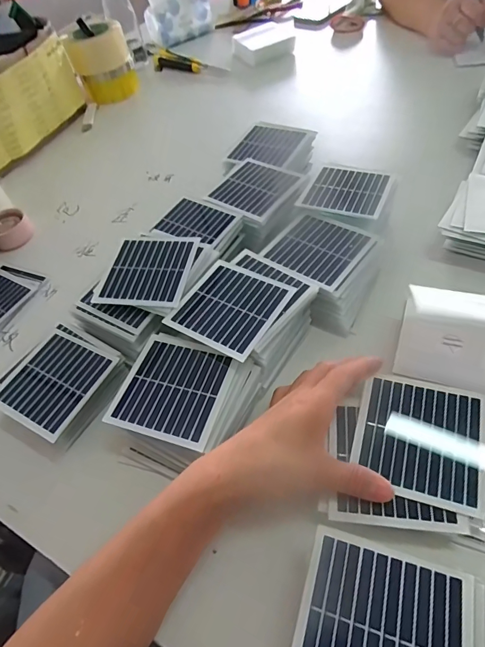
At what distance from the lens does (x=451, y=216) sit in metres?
0.42

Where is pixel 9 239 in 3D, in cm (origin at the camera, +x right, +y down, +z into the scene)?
(-31.8, -11.5, 55.8)

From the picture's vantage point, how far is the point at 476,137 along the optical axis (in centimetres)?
51.8

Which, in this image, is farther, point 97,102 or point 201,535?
point 97,102

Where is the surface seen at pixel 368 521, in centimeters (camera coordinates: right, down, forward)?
(8.6, 13.6, 27.9)

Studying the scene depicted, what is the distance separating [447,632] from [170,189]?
1.912ft

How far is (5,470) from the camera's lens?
37.7 cm

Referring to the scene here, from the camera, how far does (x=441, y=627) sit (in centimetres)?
22.0

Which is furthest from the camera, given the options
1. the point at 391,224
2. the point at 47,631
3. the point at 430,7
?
the point at 430,7

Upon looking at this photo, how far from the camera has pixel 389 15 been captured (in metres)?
0.90

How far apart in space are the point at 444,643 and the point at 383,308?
0.27 meters

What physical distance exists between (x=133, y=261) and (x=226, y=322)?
128 mm

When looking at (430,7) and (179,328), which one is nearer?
(179,328)

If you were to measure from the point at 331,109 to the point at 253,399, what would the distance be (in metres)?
0.66

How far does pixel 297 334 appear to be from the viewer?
39.1cm

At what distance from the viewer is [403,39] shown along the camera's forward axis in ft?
2.77

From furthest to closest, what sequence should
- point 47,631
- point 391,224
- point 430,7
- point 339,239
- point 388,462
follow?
1. point 430,7
2. point 391,224
3. point 339,239
4. point 388,462
5. point 47,631

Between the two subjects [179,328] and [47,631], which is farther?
[179,328]

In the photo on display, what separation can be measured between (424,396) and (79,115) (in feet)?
2.63

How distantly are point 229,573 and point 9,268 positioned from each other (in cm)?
47.2

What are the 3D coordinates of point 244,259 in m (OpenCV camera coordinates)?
(0.002, -0.065, 0.413)

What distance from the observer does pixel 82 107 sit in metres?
0.80

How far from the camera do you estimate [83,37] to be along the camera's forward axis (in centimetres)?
80.5
